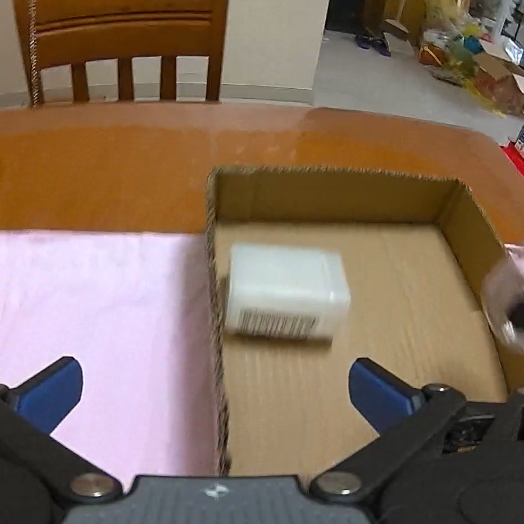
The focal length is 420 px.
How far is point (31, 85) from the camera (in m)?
0.646
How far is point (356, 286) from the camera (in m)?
0.336
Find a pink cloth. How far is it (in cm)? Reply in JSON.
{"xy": [86, 301], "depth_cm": 32.2}
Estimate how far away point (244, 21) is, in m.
1.730
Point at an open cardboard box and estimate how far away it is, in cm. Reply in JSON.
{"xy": [473, 222], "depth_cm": 33.4}
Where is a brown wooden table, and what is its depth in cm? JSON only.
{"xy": [120, 160], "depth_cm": 44.2}
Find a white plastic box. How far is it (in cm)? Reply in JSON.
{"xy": [287, 292], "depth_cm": 26.9}
